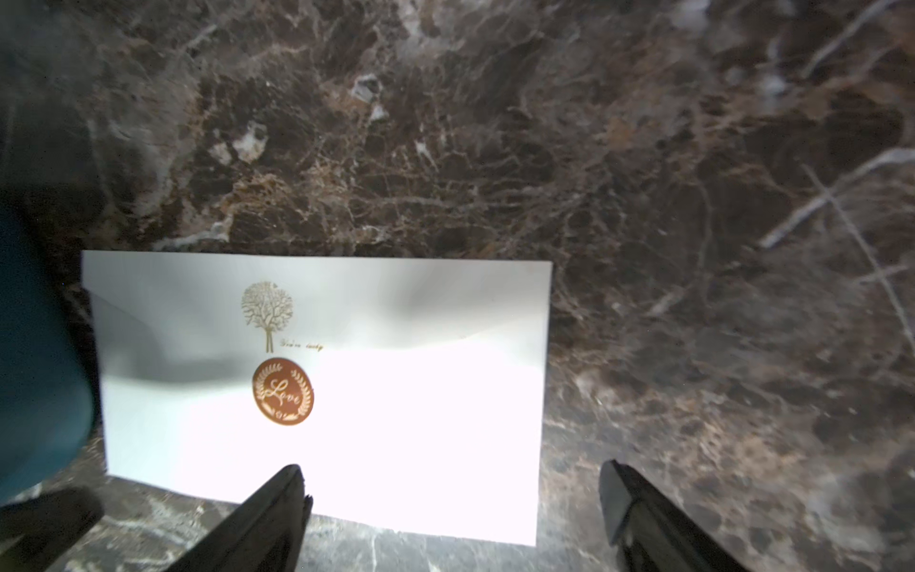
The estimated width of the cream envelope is 0.10 m.
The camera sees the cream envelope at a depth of 0.14 m.
